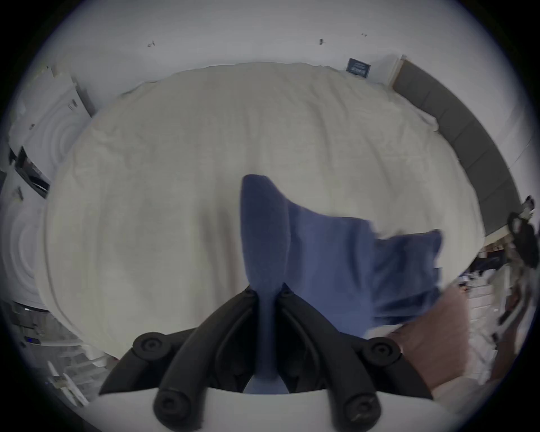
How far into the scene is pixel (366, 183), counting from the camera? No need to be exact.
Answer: 28 cm
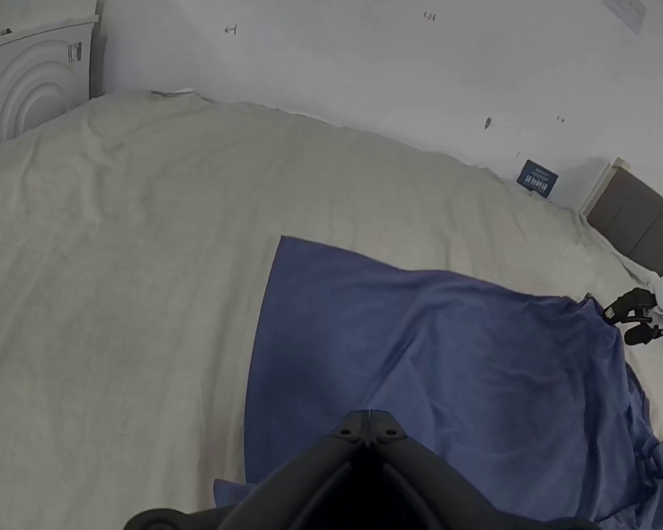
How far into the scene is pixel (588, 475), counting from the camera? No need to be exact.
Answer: 19 cm
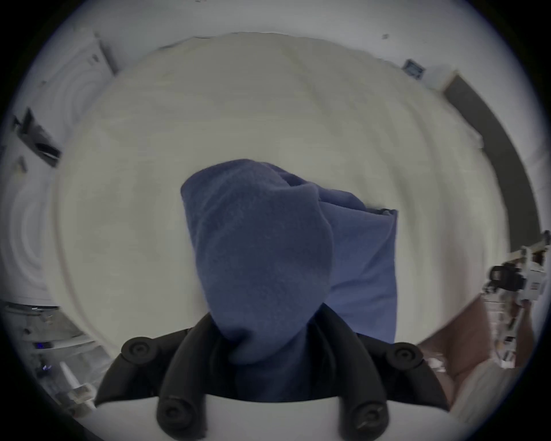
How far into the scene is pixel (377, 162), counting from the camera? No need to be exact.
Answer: 21 cm
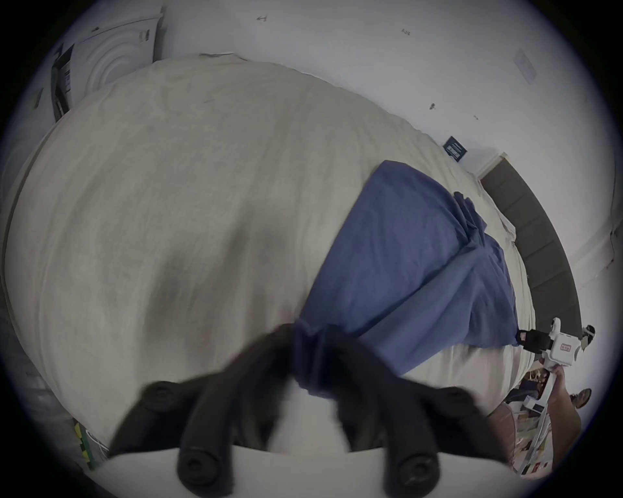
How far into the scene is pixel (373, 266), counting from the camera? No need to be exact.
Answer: 16 cm
